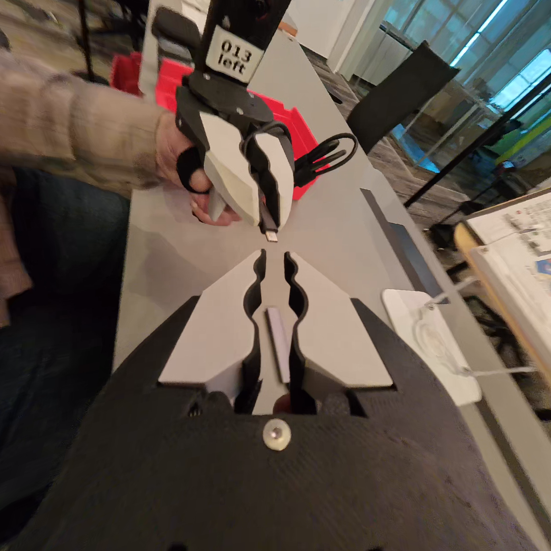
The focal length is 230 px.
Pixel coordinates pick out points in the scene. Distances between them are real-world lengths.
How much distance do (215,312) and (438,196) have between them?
3955 mm

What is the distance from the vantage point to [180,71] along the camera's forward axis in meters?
0.420

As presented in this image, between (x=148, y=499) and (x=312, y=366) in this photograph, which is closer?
(x=148, y=499)

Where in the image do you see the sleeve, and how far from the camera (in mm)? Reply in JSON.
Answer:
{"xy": [74, 131], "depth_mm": 219}

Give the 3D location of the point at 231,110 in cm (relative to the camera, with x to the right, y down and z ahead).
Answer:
(-3.4, -12.6, 17.7)

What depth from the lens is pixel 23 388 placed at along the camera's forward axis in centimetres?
23.4

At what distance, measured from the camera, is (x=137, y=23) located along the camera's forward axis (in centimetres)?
163.6

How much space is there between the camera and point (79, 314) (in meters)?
0.304

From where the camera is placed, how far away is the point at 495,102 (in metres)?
4.068

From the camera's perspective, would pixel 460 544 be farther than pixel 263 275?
No

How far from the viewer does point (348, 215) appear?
59.1 centimetres

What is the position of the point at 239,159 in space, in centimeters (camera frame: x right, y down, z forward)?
(-2.4, -7.7, 15.4)

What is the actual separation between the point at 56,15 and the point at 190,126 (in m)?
2.820

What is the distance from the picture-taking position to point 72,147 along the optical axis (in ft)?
0.741

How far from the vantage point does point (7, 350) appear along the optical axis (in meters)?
0.237

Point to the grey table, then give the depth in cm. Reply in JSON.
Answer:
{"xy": [343, 226], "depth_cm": 55.4}

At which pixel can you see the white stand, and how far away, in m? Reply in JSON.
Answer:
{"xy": [429, 337], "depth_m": 0.460}

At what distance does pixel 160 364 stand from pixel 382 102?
59.33 inches

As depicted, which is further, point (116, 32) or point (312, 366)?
point (116, 32)

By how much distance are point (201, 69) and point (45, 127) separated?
15.7 cm
